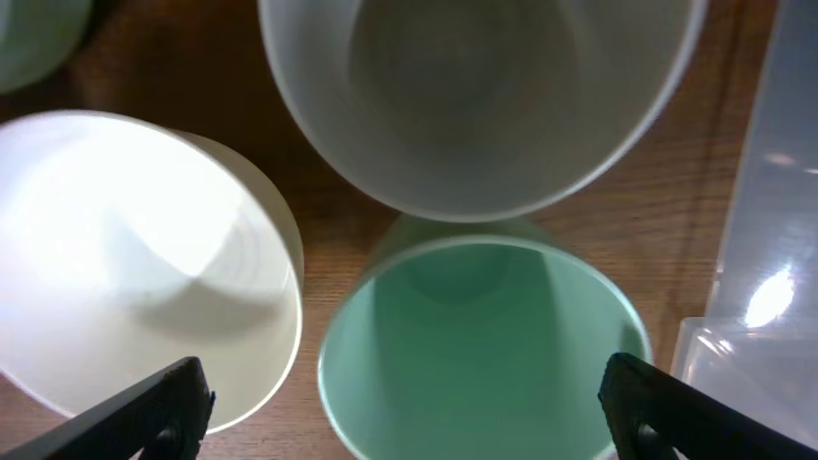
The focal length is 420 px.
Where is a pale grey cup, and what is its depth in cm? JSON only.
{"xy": [479, 88], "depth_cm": 15.4}
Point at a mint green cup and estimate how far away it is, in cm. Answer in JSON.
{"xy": [479, 345], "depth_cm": 16.2}
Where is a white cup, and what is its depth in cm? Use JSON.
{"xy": [141, 256], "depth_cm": 17.9}
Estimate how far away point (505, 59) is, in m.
0.151
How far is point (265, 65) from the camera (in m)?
0.155
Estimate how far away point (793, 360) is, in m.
0.187
